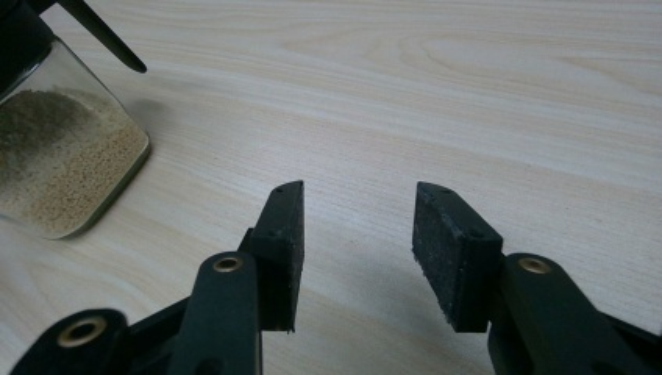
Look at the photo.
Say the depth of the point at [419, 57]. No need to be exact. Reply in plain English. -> 189 millimetres.
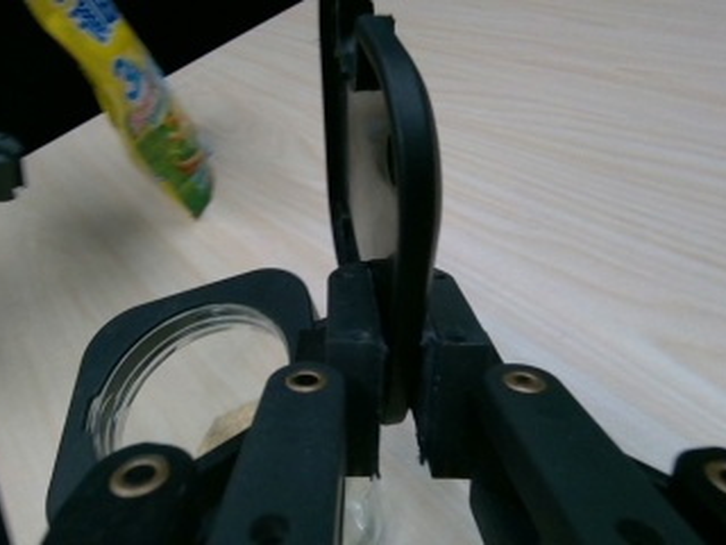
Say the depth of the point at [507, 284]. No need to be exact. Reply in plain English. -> 238 millimetres.
